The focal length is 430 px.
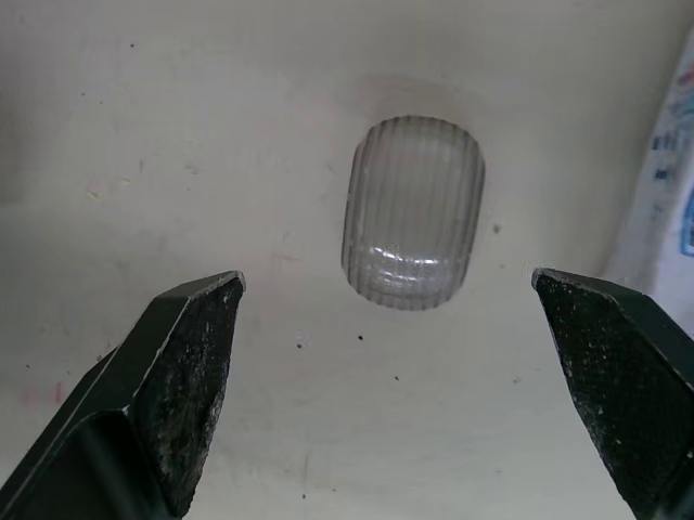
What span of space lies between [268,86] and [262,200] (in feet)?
0.135

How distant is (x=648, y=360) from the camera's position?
0.064 meters

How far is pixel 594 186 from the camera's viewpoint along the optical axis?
141mm

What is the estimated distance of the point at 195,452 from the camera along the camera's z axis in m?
0.072

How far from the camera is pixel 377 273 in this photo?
149 millimetres

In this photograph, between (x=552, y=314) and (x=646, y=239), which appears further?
(x=646, y=239)

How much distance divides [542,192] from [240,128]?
0.360 ft

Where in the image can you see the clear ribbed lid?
(414, 211)

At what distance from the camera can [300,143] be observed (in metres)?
0.153

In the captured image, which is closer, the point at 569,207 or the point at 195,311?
the point at 195,311

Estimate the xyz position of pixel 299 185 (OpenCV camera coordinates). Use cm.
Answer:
(-1.8, -2.7, 15.5)

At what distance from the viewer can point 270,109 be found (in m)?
0.152

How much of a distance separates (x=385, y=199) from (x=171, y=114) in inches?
3.42

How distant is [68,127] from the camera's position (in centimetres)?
16.4

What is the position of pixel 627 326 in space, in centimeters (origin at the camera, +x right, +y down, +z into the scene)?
(4.6, 1.1, 6.9)

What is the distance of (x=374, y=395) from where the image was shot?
16.8 cm

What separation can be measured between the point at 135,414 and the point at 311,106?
0.396 feet

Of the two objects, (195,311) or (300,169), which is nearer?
(195,311)
